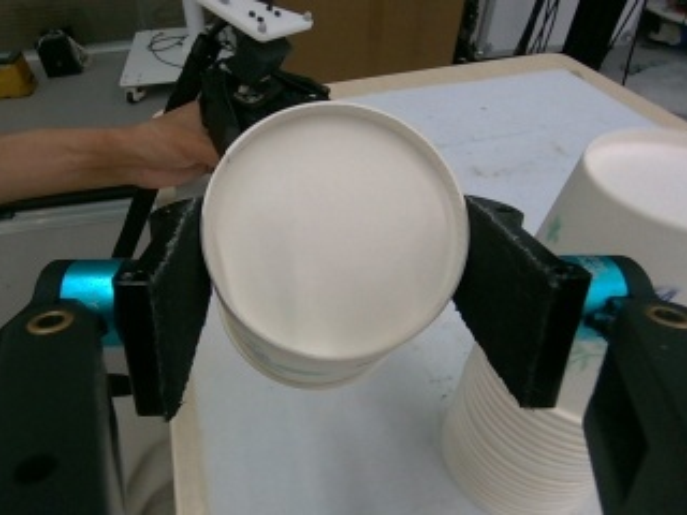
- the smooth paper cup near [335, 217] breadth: 5.6 centimetres.
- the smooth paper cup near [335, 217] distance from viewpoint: 9.8 centimetres.
